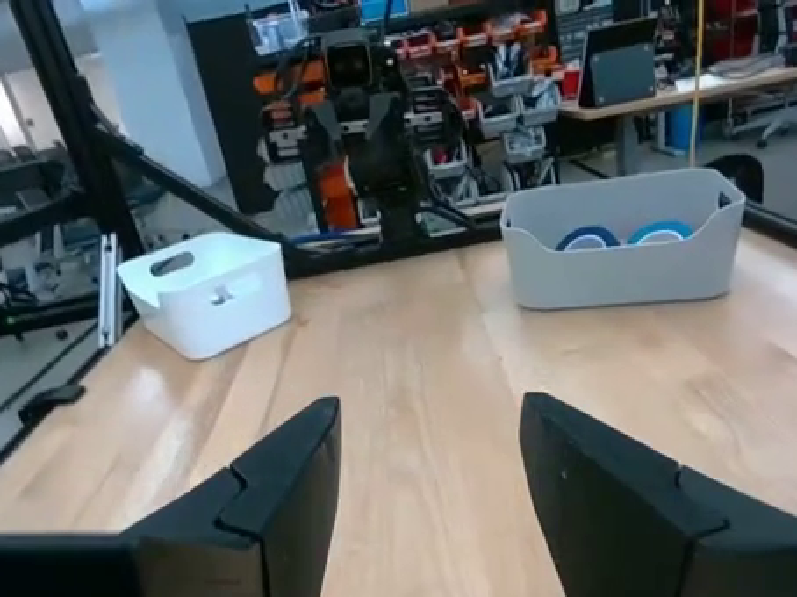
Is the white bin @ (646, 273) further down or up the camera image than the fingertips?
up

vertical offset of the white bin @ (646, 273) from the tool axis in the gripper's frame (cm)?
7 cm down

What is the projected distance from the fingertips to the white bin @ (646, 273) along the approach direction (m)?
around 0.36 m

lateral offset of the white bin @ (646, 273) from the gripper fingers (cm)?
22 cm right

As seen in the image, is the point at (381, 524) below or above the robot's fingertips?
below

